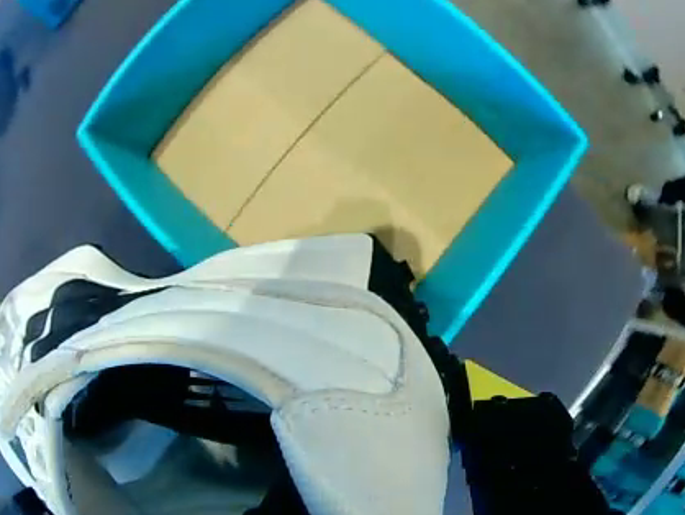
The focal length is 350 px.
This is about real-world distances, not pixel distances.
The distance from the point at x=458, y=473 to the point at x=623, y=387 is 102 centimeters.
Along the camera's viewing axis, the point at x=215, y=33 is 30 centimeters out.
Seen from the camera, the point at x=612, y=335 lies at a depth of 40 centimeters.
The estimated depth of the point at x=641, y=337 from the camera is 95 centimeters.
